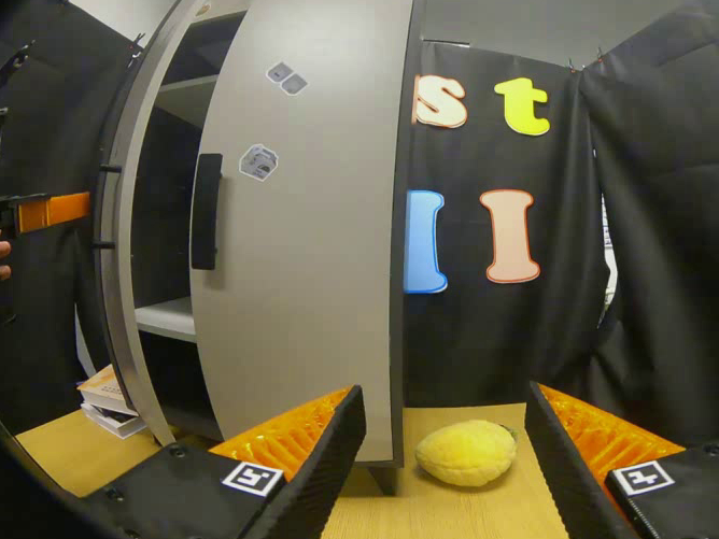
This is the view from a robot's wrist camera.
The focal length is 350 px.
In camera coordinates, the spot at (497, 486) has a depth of 21 inches.
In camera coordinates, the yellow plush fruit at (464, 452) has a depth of 21 inches.
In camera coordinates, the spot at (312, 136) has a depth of 17 inches.
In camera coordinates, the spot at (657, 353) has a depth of 22 inches.
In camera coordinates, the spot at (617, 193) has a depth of 29 inches.
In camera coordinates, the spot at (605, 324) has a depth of 32 inches.
